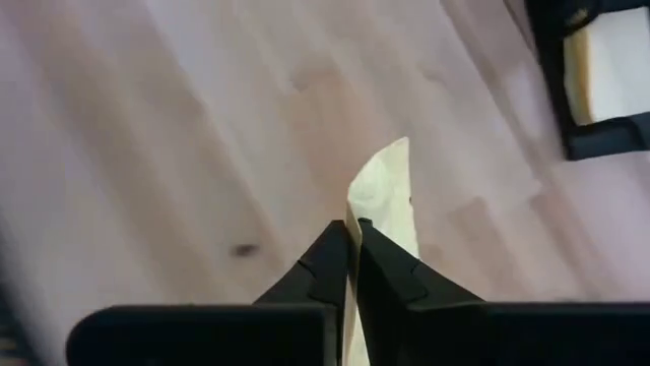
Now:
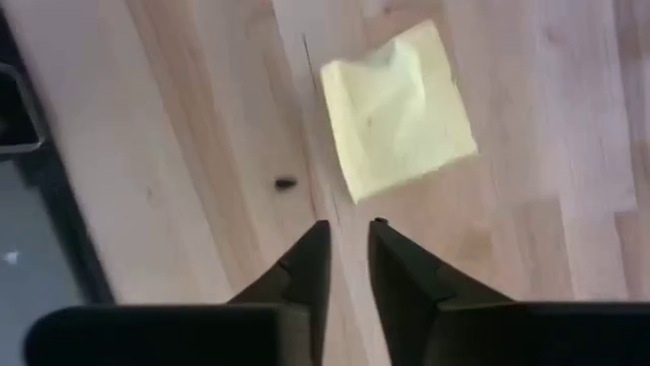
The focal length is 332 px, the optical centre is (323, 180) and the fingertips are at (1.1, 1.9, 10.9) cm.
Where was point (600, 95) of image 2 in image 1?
[481, 110]
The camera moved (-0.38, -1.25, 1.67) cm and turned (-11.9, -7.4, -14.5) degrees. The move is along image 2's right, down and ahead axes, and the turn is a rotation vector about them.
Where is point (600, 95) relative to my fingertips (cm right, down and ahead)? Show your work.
Same point in image 1: (481, 110)
Lens distortion: small, but the point shifts too little to triangulate reliably
Depth ≈ 18.3 cm
Right of the camera ≈ 15.5 cm
Down from the camera ≈ -4.8 cm
From the fingertips = (right, down, depth) - fingertips = (15.5, -4.8, 18.3) - (1.1, 1.9, 10.9) = (14.4, -6.7, 7.4) cm
Would closing now pinch that exact spot? no
